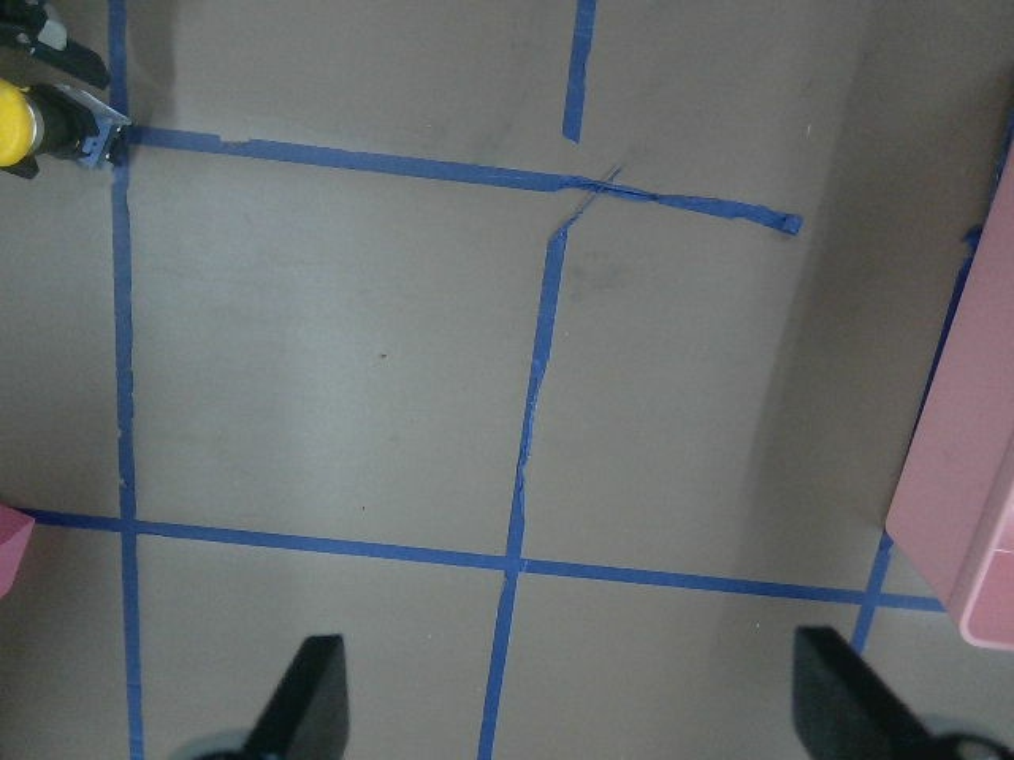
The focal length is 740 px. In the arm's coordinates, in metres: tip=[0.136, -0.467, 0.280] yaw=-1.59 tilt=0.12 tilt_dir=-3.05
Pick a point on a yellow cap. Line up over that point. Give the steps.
Yellow cap: pixel (16, 114)
Where the gripper would land: (527, 375)
Offset right in the picture ≈ -0.223 m
Offset up in the picture ≈ 0.141 m
Picture right, in the arm's axes = (cos(yaw), sin(yaw)) = (cos(-1.59), sin(-1.59)) = (-0.019, -1.000)
Picture up, in the arm's axes = (-sin(yaw), cos(yaw)) = (1.000, -0.019)
Move = offset right × picture right + offset up × picture up = -0.223 × (-0.019, -1.000) + 0.141 × (1.000, -0.019) = (0.145, 0.220) m
New position = tip + move = (0.136, -0.467) + (0.145, 0.220) = (0.281, -0.247) m
Distance to move = √(0.145² + 0.220²) = 0.263 m
Already lined up (within 0.02 m)? 0.263 ≥ 0.02, so no
